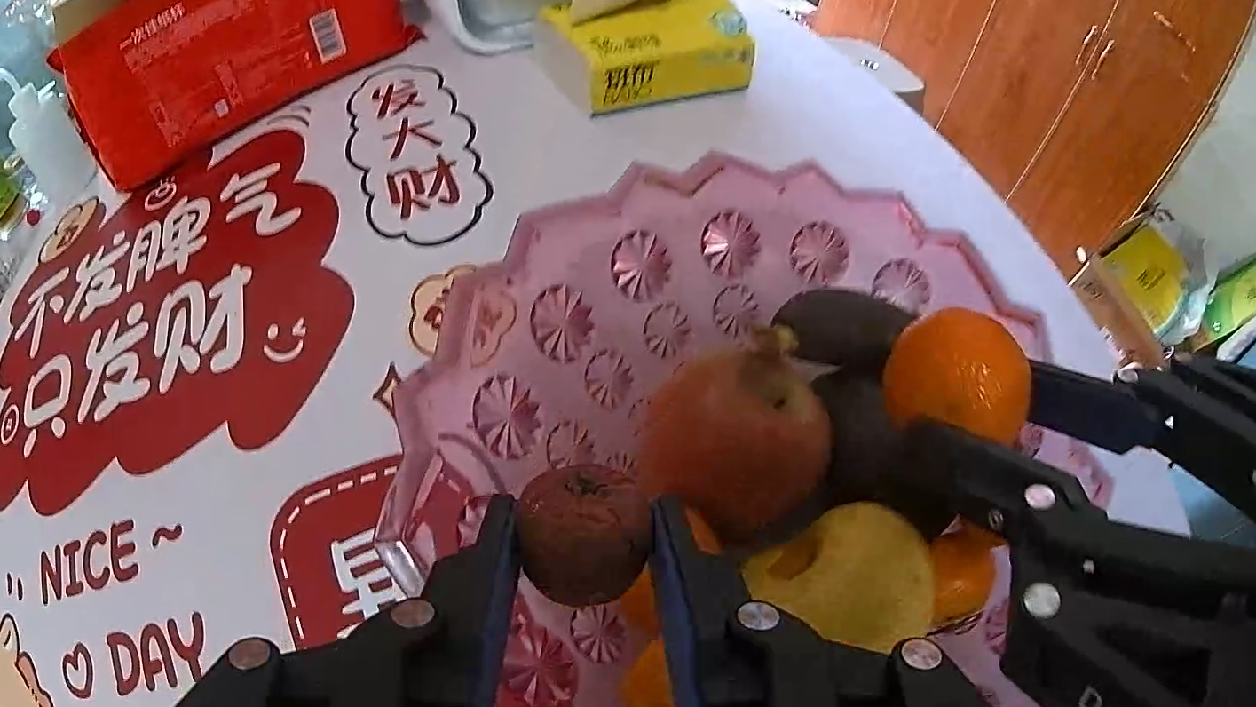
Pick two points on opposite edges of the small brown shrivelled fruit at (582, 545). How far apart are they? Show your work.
Actual span ≈ 3.0 cm
Edges: (581, 607), (584, 464)
Apparent span = √((584 − 581)² + (607 − 464)²) = 143 px
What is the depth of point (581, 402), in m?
0.21
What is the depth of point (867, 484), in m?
0.17
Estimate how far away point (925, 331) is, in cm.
12.3
